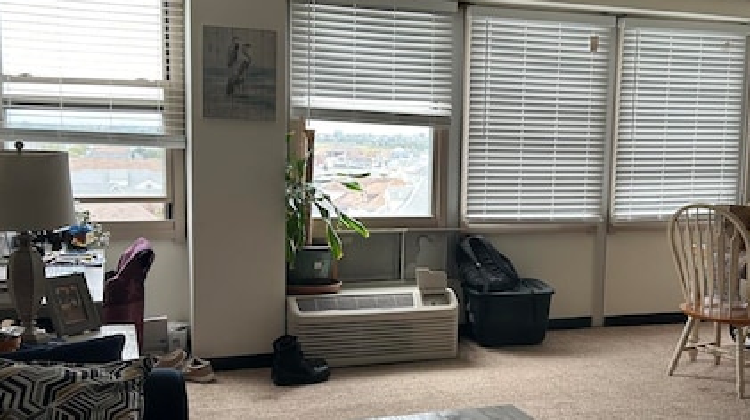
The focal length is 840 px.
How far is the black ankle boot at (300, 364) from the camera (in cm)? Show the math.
Opposite edges: (271, 367), (329, 367)
Actual size ≈ 31.7 cm
Size in pixels = 329 - 271 = 58 px
Distance from the camera = focal length × actual size / size in pixels = 840 × 31.7 / 58 = 459.1 cm
